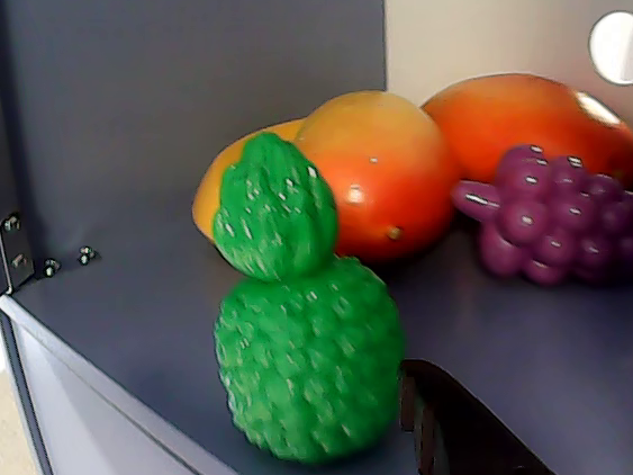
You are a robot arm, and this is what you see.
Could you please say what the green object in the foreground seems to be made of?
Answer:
It seems to be made of shiny molded plastic or rubber.
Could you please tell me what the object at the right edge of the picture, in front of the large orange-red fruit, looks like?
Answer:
A bunch of toy grapes
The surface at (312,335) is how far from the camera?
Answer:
0.143 metres.
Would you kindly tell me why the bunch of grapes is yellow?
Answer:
The grapes are actually purple.
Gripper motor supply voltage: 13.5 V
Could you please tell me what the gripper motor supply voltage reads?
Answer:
13.5 V
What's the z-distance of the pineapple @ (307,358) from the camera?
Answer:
0.143 metres.
